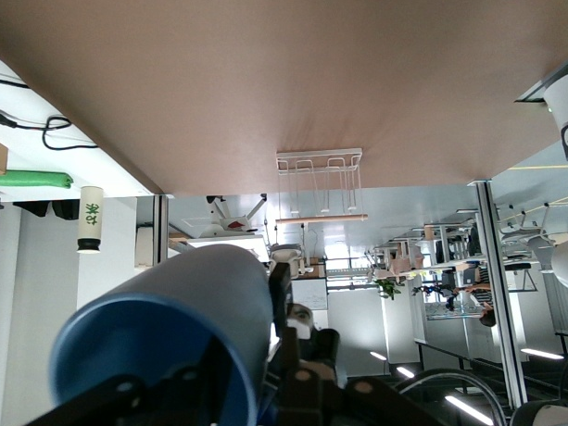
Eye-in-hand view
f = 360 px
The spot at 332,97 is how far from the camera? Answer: The camera is 71.1 cm from the spot at 332,97.
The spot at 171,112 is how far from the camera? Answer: The camera is 73.4 cm from the spot at 171,112.
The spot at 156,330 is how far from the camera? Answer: The camera is 18.5 cm from the spot at 156,330.
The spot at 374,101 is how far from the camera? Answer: The camera is 73.6 cm from the spot at 374,101.
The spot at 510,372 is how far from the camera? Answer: The camera is 118.6 cm from the spot at 510,372.
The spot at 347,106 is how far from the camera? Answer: The camera is 74.7 cm from the spot at 347,106.
